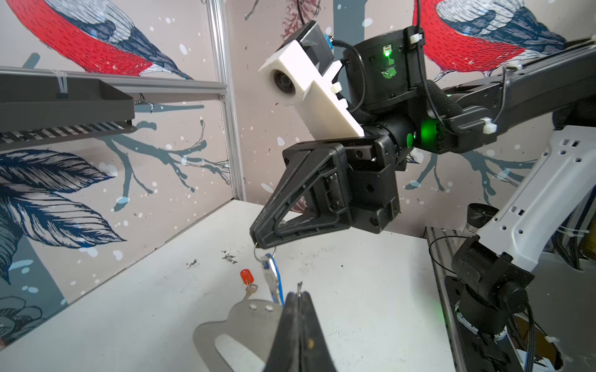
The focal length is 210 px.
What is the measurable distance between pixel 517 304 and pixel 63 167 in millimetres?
851

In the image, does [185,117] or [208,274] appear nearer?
[208,274]

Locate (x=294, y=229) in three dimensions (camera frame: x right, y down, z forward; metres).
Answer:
(-0.001, 0.033, 0.154)

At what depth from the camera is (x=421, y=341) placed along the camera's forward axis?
357 mm

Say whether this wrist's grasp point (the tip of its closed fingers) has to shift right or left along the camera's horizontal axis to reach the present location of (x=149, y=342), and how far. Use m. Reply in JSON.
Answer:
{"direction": "left", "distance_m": 0.258}

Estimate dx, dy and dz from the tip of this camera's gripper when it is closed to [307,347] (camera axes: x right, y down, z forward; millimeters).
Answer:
(4, -3, -30)

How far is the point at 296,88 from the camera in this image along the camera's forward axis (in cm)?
14.3

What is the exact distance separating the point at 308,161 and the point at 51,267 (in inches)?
24.53

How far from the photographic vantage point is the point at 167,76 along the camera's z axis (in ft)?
2.015

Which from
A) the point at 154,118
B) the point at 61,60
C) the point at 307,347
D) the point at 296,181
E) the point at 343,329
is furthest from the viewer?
the point at 154,118

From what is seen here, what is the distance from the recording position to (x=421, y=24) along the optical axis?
0.501m

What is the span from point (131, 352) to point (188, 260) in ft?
0.706

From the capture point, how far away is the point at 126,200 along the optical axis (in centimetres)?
55.9

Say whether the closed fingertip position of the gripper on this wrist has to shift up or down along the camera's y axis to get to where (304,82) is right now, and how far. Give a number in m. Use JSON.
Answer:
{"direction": "up", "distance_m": 0.113}

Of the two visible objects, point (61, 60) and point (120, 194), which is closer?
point (61, 60)

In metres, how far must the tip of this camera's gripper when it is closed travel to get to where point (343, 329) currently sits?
0.359

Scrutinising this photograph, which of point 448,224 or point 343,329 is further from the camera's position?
point 448,224

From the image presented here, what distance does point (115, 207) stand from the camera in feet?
1.762

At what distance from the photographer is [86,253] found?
1.612 feet

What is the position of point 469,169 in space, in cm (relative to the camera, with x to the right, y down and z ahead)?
(47.0, -3.1, 56.8)

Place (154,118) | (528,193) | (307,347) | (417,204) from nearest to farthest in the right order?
(307,347) → (528,193) → (154,118) → (417,204)

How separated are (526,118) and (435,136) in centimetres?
10.4

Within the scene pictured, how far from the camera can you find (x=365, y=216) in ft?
0.537

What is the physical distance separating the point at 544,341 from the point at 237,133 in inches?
36.51

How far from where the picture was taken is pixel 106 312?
1.388ft

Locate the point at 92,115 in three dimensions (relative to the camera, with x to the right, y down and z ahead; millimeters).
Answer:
(-343, -103, 351)

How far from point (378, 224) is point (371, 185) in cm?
3.0
